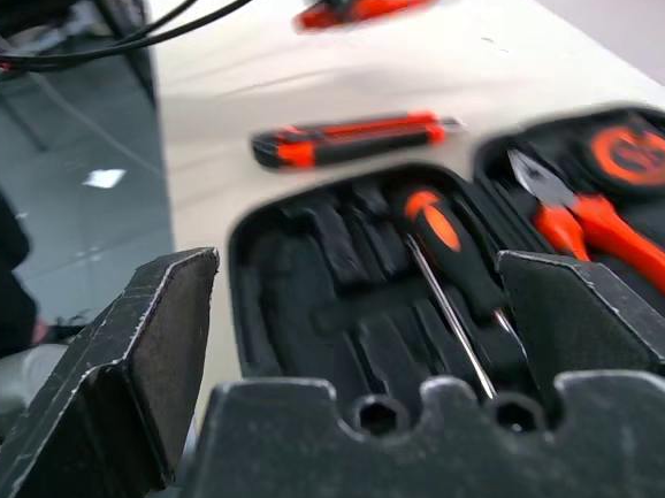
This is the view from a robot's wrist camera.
Prompt: Let me know the depth of the spot at pixel (350, 147).
(A) 31.4 cm (B) 19.6 cm
Response: A

Prompt: Range to the spot at pixel (571, 275)?
(A) 7.5 cm (B) 3.6 cm (C) 15.6 cm
Response: A

Prompt: The spot at pixel (433, 297) or the spot at pixel (588, 155), which one's closer?
(A) the spot at pixel (588, 155) (B) the spot at pixel (433, 297)
Response: B

Prompt: Am I right that the spot at pixel (564, 295) is closer to the camera than the spot at pixel (488, 365), or not?
(A) No (B) Yes
Response: B

Prompt: What distance is the spot at pixel (214, 175) from the camera at?
(A) 58.5 cm (B) 32.7 cm
Response: B

Prompt: Straight-line distance, the spot at pixel (571, 275) to the spot at pixel (350, 147)?
(A) 52.7 cm (B) 110.2 cm (C) 25.2 cm (D) 230.6 cm
Response: C

